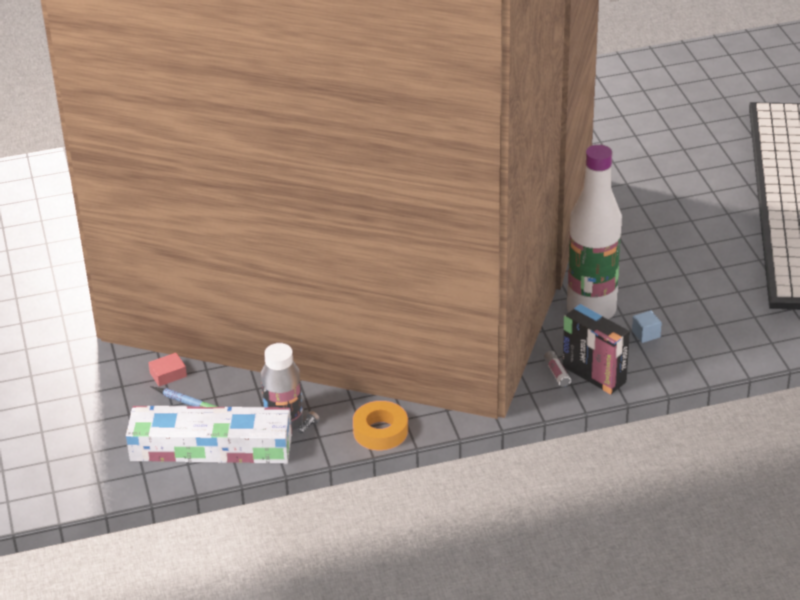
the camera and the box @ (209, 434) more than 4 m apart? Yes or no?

no

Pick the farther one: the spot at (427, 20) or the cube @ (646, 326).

the cube @ (646, 326)

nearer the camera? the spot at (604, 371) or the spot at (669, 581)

the spot at (604, 371)

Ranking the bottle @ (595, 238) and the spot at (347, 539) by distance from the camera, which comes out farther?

the spot at (347, 539)

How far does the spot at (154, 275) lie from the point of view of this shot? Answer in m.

2.21 m

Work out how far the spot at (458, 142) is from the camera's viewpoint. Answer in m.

1.96 m

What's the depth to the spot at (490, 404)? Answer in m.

2.18 m

